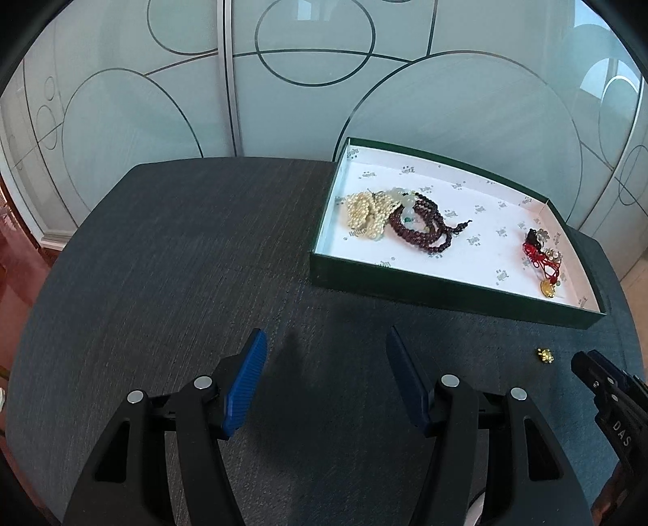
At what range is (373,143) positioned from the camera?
283 millimetres

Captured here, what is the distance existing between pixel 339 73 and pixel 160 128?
309 millimetres

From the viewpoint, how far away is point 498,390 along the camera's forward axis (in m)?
0.133

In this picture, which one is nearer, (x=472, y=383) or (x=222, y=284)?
(x=472, y=383)

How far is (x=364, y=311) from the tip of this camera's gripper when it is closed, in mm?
50

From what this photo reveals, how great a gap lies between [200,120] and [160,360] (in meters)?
0.351

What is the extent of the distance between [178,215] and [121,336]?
143mm

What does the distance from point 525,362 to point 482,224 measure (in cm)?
16.6

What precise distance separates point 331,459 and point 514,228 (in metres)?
0.324

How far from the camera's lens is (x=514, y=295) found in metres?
0.145

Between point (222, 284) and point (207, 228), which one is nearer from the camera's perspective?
point (222, 284)

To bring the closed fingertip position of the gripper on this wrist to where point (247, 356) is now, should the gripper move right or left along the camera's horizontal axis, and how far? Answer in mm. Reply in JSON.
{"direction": "left", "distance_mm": 32}

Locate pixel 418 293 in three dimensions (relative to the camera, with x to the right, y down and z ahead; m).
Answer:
(0.064, 0.016, 0.165)

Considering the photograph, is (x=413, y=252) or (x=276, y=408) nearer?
(x=276, y=408)

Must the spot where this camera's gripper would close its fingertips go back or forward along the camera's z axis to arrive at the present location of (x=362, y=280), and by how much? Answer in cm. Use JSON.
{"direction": "forward", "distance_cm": 3.5}

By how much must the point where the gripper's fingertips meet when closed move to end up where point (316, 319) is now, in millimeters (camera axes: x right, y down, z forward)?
(-6, -1, 35)

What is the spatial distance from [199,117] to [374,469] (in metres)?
0.461

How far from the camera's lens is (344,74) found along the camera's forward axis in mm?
243

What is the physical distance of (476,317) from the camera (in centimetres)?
17.2

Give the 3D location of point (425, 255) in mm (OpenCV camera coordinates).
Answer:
(89, -14, 208)

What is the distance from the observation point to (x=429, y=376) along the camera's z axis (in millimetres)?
78

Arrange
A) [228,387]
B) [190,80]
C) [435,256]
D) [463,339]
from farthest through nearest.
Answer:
[190,80] → [435,256] → [463,339] → [228,387]

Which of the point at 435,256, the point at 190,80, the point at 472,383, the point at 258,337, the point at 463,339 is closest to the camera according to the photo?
the point at 258,337

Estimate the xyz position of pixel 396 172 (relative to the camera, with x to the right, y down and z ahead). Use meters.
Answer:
(0.092, -0.129, 0.298)

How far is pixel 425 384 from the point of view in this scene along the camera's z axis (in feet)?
0.241

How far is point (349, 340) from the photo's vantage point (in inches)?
6.22

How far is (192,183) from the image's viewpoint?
26.9cm
